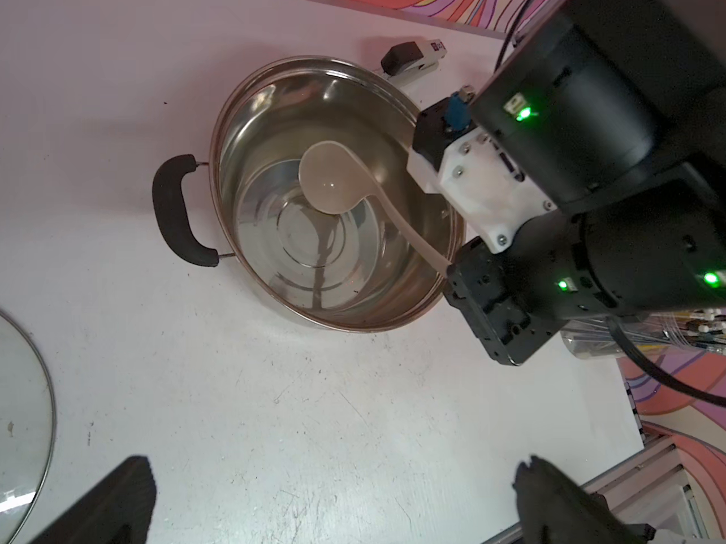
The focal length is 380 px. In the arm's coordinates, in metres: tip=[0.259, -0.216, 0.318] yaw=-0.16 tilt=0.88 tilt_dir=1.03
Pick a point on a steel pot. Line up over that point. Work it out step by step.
Steel pot: at (341, 268)
Going straight down, the gripper lands at: (207, 426)
Error right in the picture ≈ 0.139 m
Error up in the picture ≈ 0.164 m
Picture right, in the arm's axes = (cos(yaw), sin(yaw)) = (cos(-0.16), sin(-0.16)) = (0.987, -0.159)
Picture up, in the arm's axes = (-sin(yaw), cos(yaw)) = (0.159, 0.987)
Move = error right · picture right + error up · picture up = 0.139 · (0.987, -0.159) + 0.164 · (0.159, 0.987) = (0.163, 0.140) m
Target = tip + move = (0.259, -0.216) + (0.163, 0.140) = (0.422, -0.076) m
Length of the move = √(0.163² + 0.140²) = 0.215 m
Already lined up (within 0.02 m)? 0.215 ≥ 0.02, so no
